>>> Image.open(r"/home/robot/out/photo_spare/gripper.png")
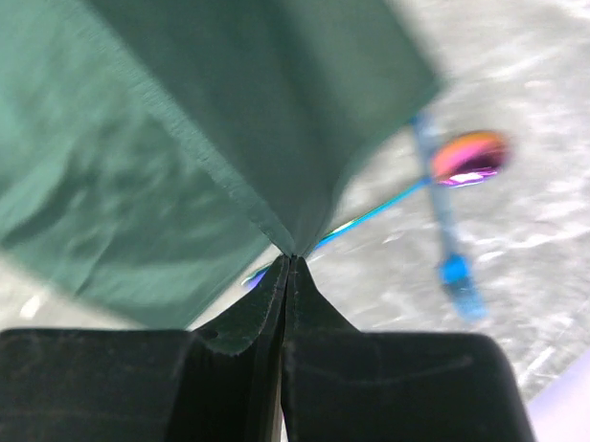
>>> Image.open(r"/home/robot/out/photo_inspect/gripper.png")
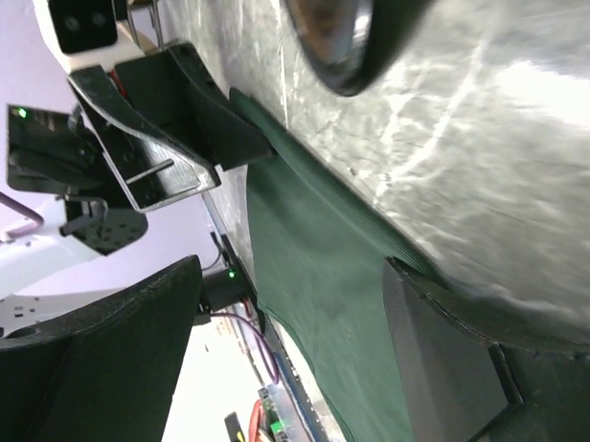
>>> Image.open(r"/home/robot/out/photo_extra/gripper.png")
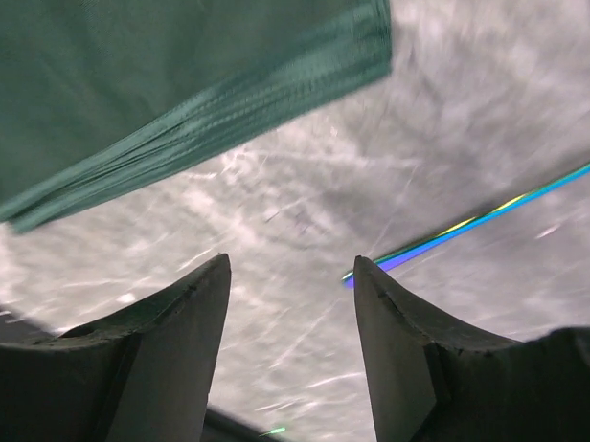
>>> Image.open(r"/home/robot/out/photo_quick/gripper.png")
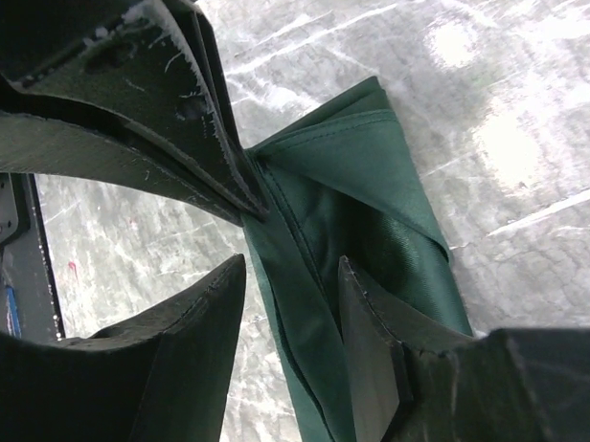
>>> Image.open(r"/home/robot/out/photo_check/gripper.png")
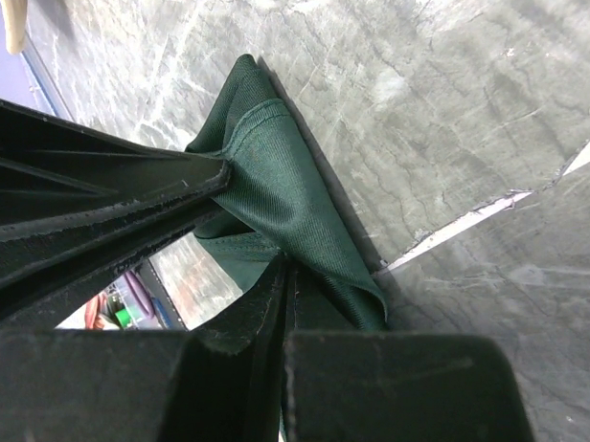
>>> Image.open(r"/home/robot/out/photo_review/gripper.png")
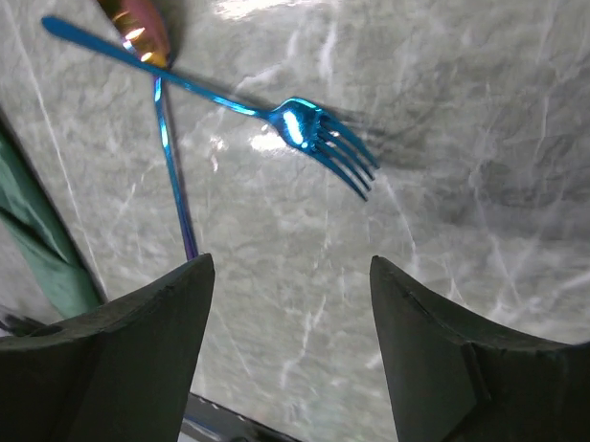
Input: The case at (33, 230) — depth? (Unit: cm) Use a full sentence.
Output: From the look of it, the case at (33, 230) is 36 centimetres from the camera.
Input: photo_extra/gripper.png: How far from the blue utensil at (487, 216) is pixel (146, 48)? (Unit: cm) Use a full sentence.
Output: Between pixel (146, 48) and the blue utensil at (487, 216), the distance is 19 centimetres.
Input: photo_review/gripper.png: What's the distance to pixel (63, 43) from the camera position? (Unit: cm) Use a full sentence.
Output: The depth of pixel (63, 43) is 22 centimetres.
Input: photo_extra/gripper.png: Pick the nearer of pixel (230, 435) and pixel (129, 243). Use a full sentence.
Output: Looking at pixel (230, 435) and pixel (129, 243), the camera sits closer to pixel (129, 243).
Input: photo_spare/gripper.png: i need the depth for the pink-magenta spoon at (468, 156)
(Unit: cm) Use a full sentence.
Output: The pink-magenta spoon at (468, 156) is at a depth of 26 centimetres.
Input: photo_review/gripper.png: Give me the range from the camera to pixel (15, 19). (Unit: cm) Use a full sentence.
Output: The camera is separated from pixel (15, 19) by 23 centimetres.
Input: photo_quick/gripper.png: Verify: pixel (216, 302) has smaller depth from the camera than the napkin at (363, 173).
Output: Yes
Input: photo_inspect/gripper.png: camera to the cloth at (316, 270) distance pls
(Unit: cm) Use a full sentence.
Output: Measured from the camera, the cloth at (316, 270) is 24 centimetres away.
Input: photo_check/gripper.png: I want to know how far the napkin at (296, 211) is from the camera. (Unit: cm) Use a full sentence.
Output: The range from the camera to the napkin at (296, 211) is 12 centimetres.
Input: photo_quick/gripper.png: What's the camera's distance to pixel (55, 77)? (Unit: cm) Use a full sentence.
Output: The camera is separated from pixel (55, 77) by 5 centimetres.
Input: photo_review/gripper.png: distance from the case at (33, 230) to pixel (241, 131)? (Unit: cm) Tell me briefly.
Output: Straight-line distance, the case at (33, 230) to pixel (241, 131): 29 centimetres.
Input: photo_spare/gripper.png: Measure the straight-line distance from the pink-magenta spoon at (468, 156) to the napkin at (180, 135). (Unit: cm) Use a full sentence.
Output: Going straight from the pink-magenta spoon at (468, 156) to the napkin at (180, 135) covers 19 centimetres.
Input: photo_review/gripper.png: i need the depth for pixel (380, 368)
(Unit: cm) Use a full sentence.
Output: The camera is separated from pixel (380, 368) by 23 centimetres.
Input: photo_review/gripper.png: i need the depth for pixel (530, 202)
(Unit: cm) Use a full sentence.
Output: Pixel (530, 202) has a depth from the camera of 14 centimetres.
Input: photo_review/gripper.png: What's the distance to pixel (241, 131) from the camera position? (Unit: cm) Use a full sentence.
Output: The distance from the camera to pixel (241, 131) comes out to 19 centimetres.
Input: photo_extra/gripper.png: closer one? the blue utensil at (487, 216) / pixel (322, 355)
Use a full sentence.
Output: Comparing the blue utensil at (487, 216) with pixel (322, 355), the nearer to the camera is the blue utensil at (487, 216).
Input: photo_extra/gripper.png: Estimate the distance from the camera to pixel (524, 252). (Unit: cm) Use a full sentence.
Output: Along the camera's viewing axis, pixel (524, 252) is 21 centimetres out.
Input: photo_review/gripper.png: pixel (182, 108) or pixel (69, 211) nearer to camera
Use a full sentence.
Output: Between pixel (182, 108) and pixel (69, 211), the lens is nearest to pixel (182, 108).
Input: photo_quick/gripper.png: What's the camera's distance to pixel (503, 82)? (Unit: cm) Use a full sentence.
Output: The z-distance from the camera to pixel (503, 82) is 16 centimetres.
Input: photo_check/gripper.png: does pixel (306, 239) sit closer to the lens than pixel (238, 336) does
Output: No
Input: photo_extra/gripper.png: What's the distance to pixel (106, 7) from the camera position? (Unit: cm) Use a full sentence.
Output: The camera depth at pixel (106, 7) is 16 centimetres.
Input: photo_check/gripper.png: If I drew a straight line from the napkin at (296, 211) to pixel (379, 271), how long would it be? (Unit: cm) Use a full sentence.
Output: The Euclidean distance from the napkin at (296, 211) to pixel (379, 271) measures 3 centimetres.
